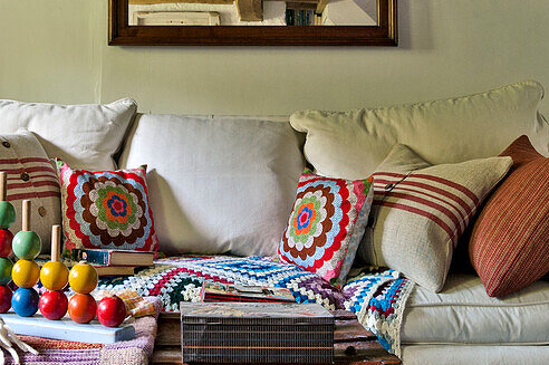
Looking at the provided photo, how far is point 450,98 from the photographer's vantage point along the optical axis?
3115 mm

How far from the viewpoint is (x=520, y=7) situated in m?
3.43

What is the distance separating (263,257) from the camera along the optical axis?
2.67 meters

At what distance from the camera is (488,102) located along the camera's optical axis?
2906mm

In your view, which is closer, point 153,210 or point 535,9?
point 153,210

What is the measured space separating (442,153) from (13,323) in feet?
5.60

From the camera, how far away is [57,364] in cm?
129

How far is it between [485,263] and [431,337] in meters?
0.23

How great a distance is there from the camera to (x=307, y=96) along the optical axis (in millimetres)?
3408

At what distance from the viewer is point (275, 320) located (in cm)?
139

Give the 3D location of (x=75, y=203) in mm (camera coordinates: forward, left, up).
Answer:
(2542, 576, -61)

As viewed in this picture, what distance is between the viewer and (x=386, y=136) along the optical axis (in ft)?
9.35

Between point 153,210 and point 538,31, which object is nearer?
point 153,210

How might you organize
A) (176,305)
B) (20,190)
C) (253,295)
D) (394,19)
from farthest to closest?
(394,19), (20,190), (176,305), (253,295)

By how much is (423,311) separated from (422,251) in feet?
0.52

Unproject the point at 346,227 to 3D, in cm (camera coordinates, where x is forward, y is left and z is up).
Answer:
(246, -20, -12)

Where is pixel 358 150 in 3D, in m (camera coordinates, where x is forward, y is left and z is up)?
(2.80, -0.26, 0.10)

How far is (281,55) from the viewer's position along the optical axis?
338cm

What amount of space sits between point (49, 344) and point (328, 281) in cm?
114

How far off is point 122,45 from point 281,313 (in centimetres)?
214

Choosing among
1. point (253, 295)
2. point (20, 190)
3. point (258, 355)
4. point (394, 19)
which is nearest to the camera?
point (258, 355)

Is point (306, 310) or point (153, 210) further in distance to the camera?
point (153, 210)

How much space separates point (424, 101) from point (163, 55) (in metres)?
1.02
